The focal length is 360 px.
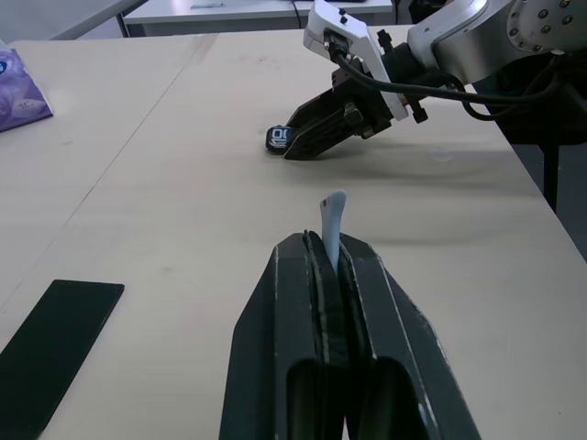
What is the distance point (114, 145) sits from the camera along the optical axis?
0.386 meters

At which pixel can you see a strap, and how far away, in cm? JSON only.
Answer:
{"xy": [332, 220], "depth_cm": 7.8}

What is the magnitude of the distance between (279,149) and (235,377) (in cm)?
29.9

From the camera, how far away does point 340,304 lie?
0.067 metres

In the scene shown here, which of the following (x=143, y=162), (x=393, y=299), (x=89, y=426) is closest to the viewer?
(x=393, y=299)

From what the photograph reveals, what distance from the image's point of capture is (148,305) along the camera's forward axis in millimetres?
233

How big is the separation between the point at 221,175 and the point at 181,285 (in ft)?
0.400

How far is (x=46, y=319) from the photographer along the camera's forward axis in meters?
0.230

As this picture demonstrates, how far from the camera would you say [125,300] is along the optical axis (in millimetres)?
238

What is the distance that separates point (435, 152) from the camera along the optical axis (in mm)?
333

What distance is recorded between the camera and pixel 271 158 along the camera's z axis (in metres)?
0.344

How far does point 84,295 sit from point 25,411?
73 millimetres

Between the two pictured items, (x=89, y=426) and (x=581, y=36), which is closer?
(x=89, y=426)

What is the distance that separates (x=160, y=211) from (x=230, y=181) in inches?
2.57

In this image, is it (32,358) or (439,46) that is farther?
(439,46)

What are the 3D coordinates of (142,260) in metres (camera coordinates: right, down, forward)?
(-0.108, 0.032, 0.262)

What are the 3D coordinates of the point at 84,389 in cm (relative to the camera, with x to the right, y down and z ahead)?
(-11.4, 9.5, 19.7)

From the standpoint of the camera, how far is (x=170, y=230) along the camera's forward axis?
28.4 cm
